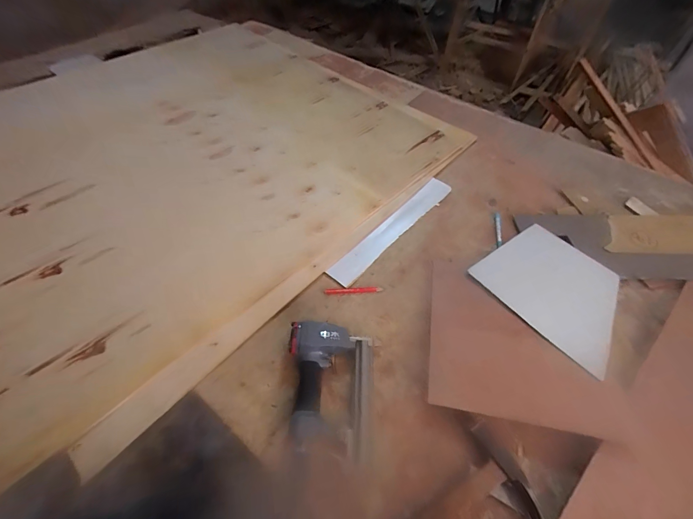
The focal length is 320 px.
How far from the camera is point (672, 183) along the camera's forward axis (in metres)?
0.892

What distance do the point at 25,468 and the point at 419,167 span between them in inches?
38.80

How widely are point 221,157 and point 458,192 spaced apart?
0.679 m

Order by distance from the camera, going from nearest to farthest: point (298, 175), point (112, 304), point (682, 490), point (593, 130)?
point (682, 490), point (112, 304), point (298, 175), point (593, 130)

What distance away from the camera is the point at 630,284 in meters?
0.703

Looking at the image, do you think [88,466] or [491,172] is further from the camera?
[491,172]

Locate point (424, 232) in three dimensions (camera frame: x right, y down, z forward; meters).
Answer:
(0.192, -0.066, 0.785)

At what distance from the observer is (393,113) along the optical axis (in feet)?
3.404

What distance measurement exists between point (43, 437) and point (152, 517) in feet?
0.738

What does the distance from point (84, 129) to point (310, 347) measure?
137.7 cm

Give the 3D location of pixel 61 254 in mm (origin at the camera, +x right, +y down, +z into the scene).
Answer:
(-660, -12, 741)

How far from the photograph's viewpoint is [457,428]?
0.525 m

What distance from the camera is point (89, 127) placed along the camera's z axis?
4.205 ft

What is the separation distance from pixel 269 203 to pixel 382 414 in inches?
21.80

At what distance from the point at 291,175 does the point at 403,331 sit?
0.520m

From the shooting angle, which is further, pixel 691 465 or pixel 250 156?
pixel 250 156

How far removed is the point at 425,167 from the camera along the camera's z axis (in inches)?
35.09

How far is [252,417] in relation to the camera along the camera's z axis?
0.547 meters

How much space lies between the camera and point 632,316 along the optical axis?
0.663 m

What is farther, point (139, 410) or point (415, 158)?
point (415, 158)

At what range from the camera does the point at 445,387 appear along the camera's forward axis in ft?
1.825

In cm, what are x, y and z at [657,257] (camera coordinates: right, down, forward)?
(71.1, -0.5, 73.2)

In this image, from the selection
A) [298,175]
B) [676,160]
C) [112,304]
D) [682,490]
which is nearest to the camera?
[682,490]
